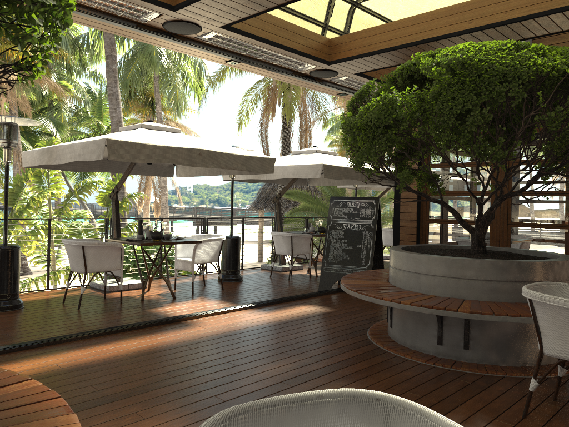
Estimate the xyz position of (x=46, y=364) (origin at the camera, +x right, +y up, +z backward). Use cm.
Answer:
(-181, -122, -374)

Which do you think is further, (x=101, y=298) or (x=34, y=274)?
(x=34, y=274)

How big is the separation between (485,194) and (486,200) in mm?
3778

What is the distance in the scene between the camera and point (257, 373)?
365cm

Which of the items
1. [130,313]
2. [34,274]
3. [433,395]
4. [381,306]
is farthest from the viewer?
[34,274]

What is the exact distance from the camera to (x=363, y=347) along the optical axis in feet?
14.4

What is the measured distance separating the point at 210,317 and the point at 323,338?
4.53 ft

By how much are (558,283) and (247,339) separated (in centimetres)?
261

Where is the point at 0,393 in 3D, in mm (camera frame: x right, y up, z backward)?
(-1064, -710, -1844)

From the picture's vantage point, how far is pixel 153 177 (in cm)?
2701

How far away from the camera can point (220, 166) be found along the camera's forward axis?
5.92m

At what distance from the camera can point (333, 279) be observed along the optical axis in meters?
7.11

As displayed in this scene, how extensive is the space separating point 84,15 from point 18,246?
2740mm

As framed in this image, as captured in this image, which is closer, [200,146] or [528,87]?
[528,87]

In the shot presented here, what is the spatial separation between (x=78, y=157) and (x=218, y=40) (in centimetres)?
195

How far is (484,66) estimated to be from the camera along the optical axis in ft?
11.5

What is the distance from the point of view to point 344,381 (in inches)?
139

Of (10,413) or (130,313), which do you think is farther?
(130,313)

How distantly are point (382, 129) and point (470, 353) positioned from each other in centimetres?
193

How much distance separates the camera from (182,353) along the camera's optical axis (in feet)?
13.4

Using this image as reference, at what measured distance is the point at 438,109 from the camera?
3.48m

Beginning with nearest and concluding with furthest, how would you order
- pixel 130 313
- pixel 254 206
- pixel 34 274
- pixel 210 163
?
pixel 130 313 < pixel 210 163 < pixel 34 274 < pixel 254 206

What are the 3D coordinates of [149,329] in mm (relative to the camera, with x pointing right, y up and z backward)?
(-1325, -1227, -4825)
